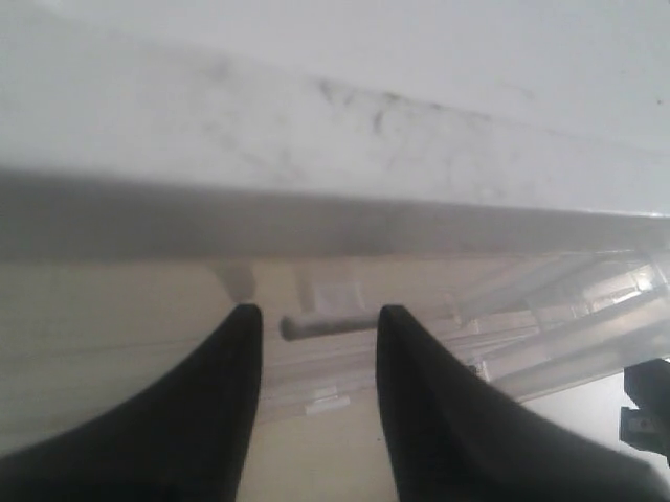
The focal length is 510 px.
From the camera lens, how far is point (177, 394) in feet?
0.246

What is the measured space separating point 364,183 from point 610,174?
0.226 feet

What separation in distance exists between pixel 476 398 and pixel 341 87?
0.050 metres

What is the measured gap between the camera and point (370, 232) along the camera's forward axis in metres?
0.078

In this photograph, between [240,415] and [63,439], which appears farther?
[240,415]

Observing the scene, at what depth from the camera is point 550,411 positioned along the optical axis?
415 mm

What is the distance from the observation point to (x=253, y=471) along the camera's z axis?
282mm

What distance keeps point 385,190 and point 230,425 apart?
0.153 ft

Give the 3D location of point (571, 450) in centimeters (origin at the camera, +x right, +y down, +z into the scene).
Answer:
(2.8, 2.6, 6.2)

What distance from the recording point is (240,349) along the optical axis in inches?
3.61

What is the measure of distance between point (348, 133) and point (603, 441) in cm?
46.1

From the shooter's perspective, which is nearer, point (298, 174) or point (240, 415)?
point (298, 174)

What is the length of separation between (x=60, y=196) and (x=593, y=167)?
0.320 ft

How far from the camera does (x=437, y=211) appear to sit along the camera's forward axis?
0.077 m

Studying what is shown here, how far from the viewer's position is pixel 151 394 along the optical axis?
7.5 cm

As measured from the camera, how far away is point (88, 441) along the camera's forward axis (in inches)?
2.37

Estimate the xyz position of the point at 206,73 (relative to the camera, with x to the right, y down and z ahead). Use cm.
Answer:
(-1.5, -1.8, 6.2)

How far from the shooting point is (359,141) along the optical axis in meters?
0.071

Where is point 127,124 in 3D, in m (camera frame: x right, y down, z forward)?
(-0.021, -0.011, 0.053)

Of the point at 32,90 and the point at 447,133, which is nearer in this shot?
the point at 32,90
